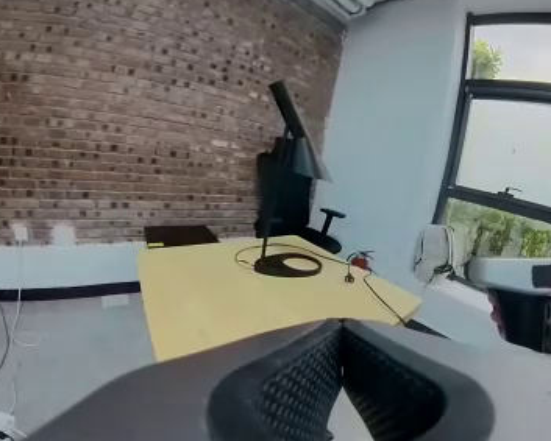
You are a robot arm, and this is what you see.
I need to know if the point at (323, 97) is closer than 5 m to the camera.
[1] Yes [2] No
[1] Yes
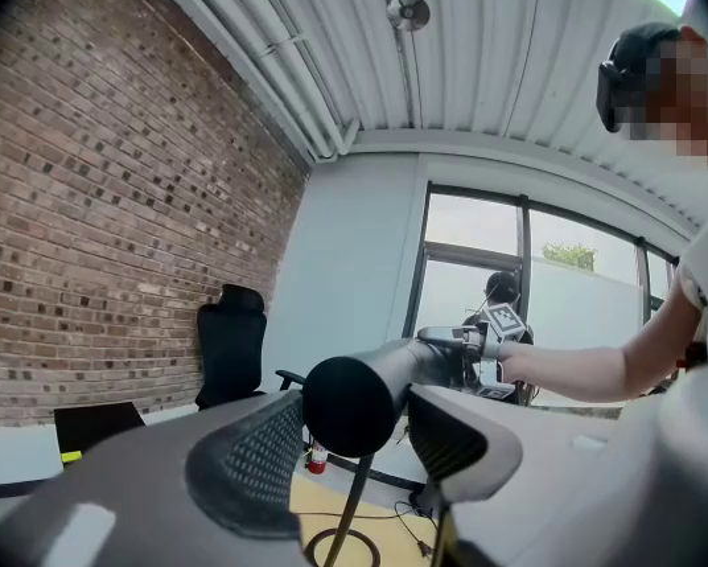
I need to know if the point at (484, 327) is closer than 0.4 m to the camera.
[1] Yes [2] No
[1] Yes
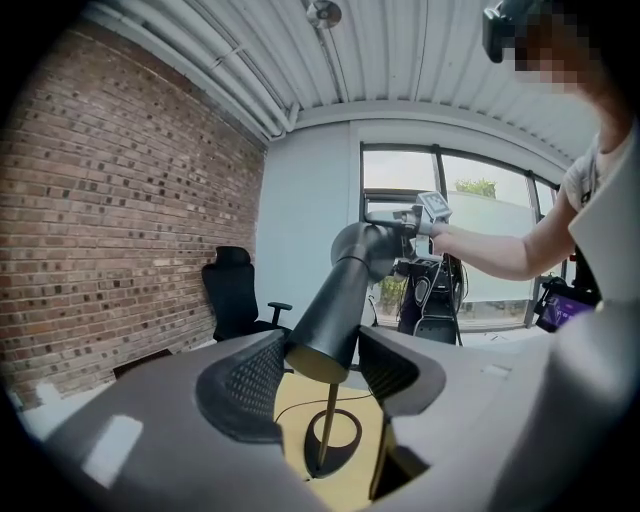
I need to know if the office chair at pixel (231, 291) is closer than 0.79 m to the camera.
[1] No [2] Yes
[1] No
